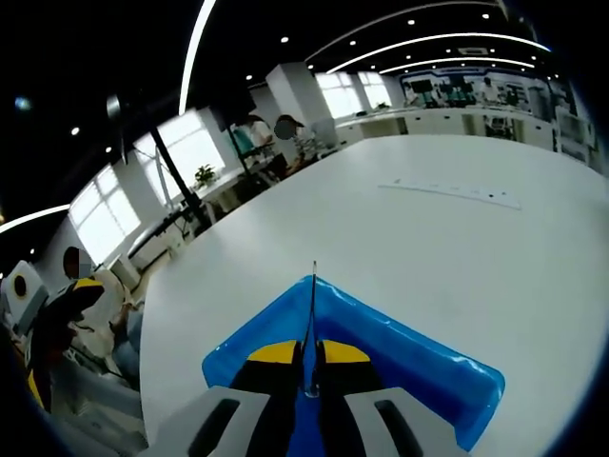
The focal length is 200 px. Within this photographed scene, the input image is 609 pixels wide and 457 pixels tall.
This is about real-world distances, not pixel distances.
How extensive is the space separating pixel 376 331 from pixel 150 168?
15.120 feet

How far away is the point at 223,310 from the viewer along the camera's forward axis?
25.4 cm

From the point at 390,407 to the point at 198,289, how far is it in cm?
36.2

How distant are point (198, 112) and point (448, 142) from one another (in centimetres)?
465.0

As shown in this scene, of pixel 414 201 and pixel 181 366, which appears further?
pixel 414 201

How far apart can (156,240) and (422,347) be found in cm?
460.9

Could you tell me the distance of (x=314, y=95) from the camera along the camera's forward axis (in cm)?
323.5

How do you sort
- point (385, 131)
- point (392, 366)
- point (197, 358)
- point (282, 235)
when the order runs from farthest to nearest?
point (385, 131) > point (282, 235) > point (197, 358) > point (392, 366)

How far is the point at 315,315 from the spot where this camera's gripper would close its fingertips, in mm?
56

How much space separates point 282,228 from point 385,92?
762.4cm

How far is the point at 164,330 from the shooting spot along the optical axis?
25.9cm

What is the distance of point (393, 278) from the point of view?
19.6 centimetres

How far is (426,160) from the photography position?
42.7 cm

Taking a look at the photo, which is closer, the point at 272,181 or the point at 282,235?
the point at 282,235

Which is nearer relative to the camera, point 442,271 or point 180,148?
point 442,271

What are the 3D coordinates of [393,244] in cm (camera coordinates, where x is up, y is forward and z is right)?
(0.0, 23.8, 10.9)

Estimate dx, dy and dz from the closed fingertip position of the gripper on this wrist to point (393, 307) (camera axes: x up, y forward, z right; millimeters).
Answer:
(3, 44, 77)

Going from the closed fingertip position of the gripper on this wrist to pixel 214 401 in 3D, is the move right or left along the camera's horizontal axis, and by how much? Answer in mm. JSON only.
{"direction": "left", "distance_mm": 33}

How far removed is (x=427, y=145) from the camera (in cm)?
54.2

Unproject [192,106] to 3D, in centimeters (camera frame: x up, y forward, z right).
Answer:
(299.8, 306.9, -248.6)

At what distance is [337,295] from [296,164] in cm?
209.6

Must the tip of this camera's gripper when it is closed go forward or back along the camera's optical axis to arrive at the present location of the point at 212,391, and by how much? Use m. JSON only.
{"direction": "back", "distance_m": 0.077}

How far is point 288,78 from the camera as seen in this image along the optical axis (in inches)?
111.55

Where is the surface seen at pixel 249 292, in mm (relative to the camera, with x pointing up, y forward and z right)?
(-68, 268, -80)

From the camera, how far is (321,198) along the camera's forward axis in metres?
0.450

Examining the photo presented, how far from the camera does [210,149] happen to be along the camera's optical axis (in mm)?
3624

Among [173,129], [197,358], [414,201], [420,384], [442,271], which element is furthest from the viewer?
[173,129]
